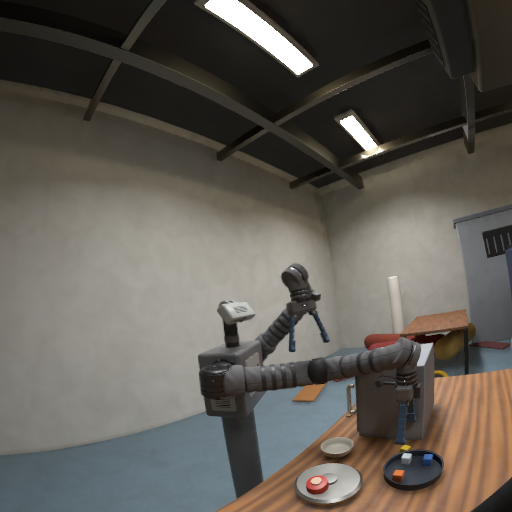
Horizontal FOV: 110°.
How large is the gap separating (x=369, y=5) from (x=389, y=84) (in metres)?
1.56

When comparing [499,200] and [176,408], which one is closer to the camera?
[176,408]

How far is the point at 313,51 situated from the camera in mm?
2633

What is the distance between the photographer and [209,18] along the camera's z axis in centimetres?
203.7

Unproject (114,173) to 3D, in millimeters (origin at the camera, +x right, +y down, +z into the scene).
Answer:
(-1832, -1068, 3004)

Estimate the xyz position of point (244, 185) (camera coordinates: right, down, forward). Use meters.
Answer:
(-0.215, -1.317, 4.855)

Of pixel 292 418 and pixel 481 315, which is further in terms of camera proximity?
pixel 481 315

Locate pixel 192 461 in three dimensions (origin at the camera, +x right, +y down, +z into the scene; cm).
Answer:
(-59.5, 192.6, 192.9)

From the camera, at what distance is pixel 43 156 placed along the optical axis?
229.0 centimetres

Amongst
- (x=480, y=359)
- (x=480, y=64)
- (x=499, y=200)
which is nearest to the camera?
(x=480, y=64)

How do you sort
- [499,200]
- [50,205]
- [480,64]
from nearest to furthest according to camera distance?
[480,64], [50,205], [499,200]

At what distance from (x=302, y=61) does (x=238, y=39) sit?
810 millimetres

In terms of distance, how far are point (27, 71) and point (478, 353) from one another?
786.4 centimetres

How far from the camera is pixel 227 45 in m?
2.47

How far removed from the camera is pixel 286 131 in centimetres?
366.4

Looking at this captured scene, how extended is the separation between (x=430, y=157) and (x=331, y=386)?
17.755 feet

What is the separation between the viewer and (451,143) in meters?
4.64

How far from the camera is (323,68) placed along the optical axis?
293.7 centimetres

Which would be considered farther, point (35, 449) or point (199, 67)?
point (199, 67)

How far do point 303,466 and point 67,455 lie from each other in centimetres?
268.7

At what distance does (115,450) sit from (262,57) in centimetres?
485.7

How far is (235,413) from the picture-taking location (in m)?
0.90

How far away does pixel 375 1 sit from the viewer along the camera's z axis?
176.4 centimetres
